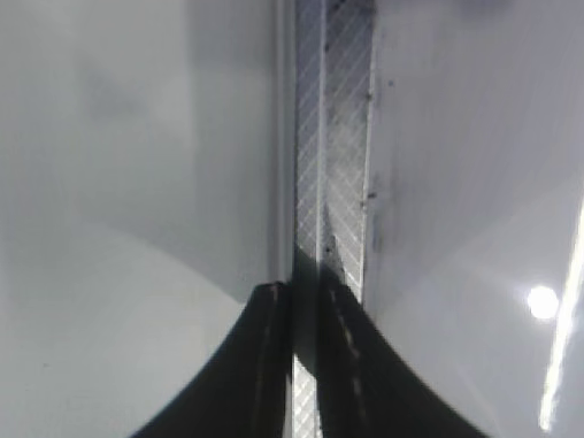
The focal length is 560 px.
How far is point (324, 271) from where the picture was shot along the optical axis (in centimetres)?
12.0

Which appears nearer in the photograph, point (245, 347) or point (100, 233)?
point (245, 347)

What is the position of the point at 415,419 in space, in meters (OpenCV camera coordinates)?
(0.016, 0.025, 0.074)

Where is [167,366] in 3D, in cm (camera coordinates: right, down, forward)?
(-2.8, 3.3, 12.9)

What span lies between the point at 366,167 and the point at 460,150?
21 millimetres

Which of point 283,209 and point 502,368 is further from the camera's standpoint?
point 502,368

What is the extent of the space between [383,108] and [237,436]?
6.8 cm

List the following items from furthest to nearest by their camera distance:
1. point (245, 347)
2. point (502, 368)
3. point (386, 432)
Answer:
point (502, 368) > point (245, 347) > point (386, 432)

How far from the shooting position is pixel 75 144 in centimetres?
10.4

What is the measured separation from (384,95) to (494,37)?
2.5 cm

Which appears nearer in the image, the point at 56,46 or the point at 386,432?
the point at 386,432

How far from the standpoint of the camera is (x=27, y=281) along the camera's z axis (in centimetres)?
11.3

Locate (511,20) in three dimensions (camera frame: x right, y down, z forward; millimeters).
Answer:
(43, -39, 110)

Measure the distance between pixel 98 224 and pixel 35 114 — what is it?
0.024 metres

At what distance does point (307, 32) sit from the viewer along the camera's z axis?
0.102 metres

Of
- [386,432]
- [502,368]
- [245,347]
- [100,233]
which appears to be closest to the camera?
[386,432]

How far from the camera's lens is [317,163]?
0.112 meters

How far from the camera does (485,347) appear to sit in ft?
0.474

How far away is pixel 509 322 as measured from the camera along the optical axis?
0.143 metres

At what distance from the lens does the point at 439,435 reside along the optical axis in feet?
0.230

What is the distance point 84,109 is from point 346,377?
6.5 cm

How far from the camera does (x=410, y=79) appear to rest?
0.110m

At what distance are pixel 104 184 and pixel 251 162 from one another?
2.9 centimetres
